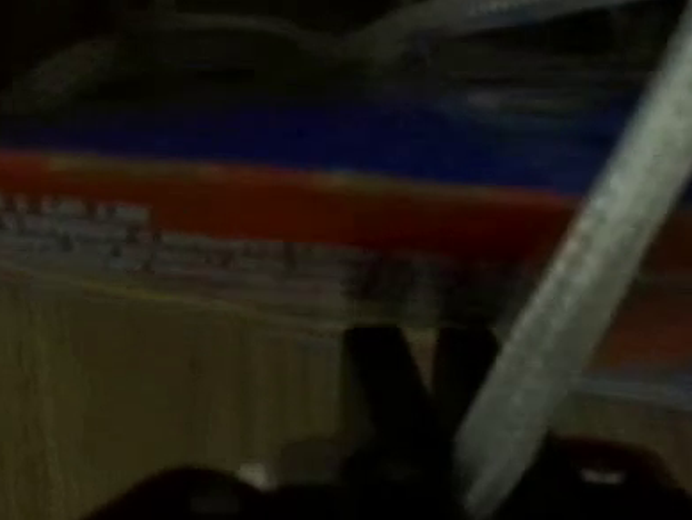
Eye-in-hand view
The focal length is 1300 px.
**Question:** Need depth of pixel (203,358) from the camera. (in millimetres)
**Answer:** 334 mm

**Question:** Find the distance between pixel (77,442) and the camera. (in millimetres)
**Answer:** 326 mm

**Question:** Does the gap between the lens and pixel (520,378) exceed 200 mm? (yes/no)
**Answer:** No

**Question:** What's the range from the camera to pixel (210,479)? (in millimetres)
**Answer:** 123 mm

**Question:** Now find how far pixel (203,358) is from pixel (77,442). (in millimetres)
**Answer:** 38 mm

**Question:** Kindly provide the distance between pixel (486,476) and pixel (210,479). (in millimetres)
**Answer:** 28 mm

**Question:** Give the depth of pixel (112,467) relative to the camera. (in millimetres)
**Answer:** 327 mm

